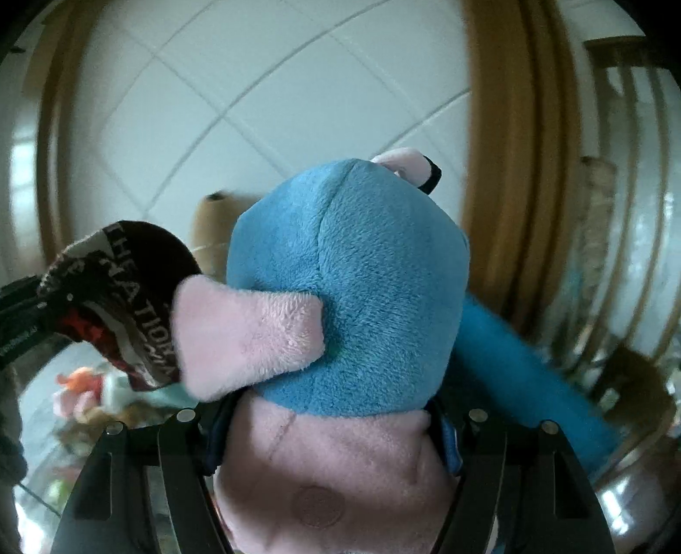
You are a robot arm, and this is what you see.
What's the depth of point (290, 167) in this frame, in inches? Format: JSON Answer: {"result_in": 28.7}
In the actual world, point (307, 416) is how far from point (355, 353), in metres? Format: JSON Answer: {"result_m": 0.024}
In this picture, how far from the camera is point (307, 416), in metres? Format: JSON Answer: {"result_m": 0.071}
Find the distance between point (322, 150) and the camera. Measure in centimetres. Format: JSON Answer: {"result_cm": 71.9}
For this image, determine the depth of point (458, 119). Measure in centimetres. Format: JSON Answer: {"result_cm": 69.8}
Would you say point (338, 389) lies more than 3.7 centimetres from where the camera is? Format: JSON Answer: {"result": true}
